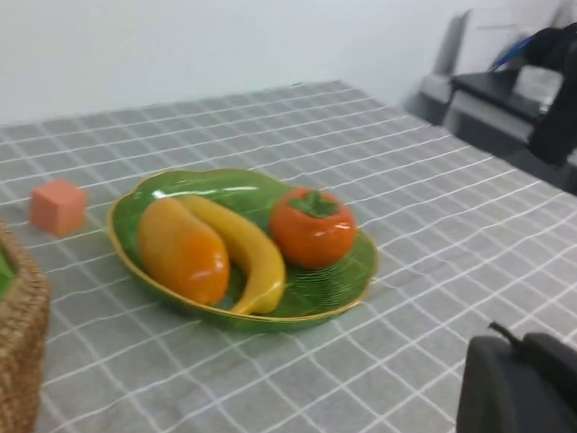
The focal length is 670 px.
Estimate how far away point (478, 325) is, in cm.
65.9
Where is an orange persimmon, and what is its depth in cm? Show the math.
Position in the image: (312, 226)
Edge pixels: (280, 200), (341, 257)
Span in the image = sqrt((341 - 280)^2 + (257 - 200)^2) = 83 px
Real span ≈ 8.1 cm
Depth = focal length * real span / span in the image = 670 * 8.1 / 83 = 65.4 cm
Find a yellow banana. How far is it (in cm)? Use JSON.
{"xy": [253, 250], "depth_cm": 60.4}
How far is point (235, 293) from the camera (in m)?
0.607
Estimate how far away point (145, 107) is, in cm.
98.3
